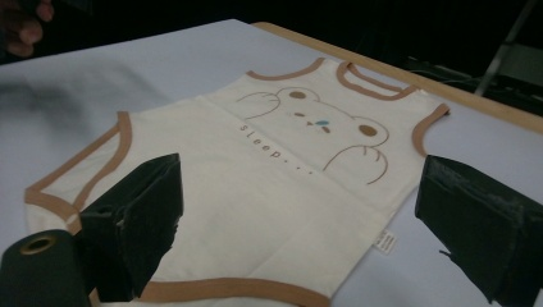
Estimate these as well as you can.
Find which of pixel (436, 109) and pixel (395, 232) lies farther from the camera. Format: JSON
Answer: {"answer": "pixel (436, 109)"}
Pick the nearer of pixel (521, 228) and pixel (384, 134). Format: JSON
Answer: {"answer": "pixel (521, 228)"}
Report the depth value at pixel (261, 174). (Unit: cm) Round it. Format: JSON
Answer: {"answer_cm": 26}
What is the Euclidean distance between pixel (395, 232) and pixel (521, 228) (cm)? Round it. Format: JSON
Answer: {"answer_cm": 18}
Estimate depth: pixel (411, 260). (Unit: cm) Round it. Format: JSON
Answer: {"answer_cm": 20}
